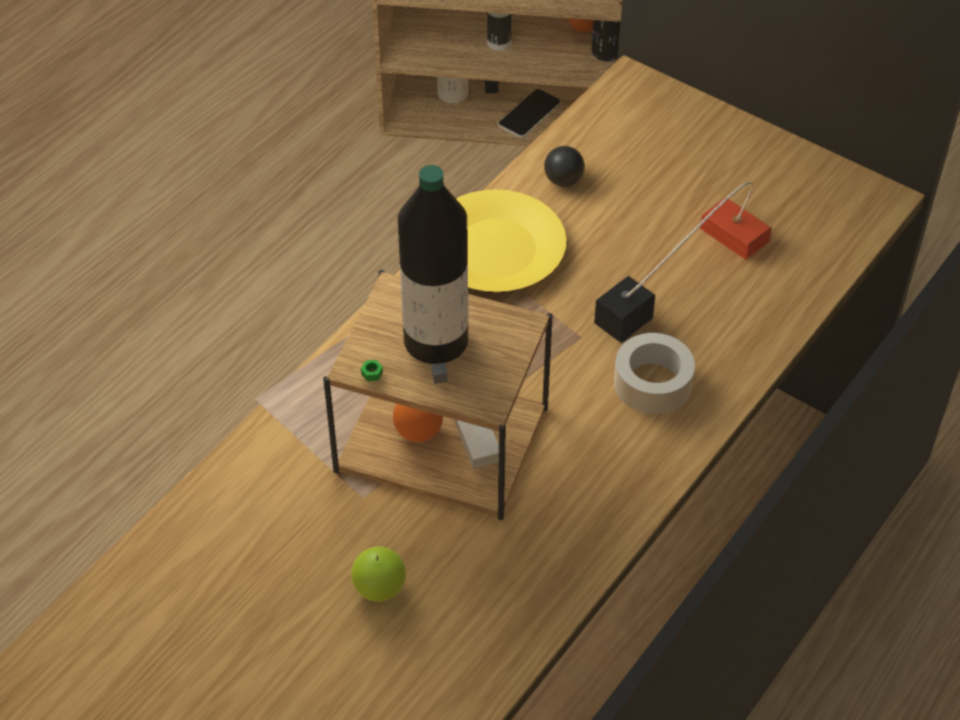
Tell me which of the ball at x=564, y=166 and the nut at x=369, y=366 is more distant from the lens. Reply in plain English.

The ball, I'd say.

What's the 3D distance the bottle at x=434, y=270 to the nut at x=369, y=366? Reply in plain English.

Around 0.20 m, point to point.

Is the bottle at x=434, y=270 more than 0.9 m from where the picture was taken?

yes

